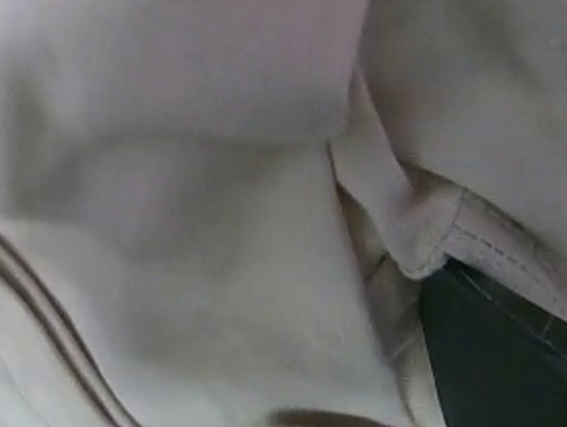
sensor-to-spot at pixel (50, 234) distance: 15 cm
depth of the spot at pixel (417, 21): 13 cm
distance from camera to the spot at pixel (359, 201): 14 cm
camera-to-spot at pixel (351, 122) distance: 13 cm
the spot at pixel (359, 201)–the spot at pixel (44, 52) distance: 6 cm
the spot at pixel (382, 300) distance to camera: 15 cm
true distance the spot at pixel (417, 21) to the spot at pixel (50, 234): 8 cm
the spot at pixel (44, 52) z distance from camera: 13 cm
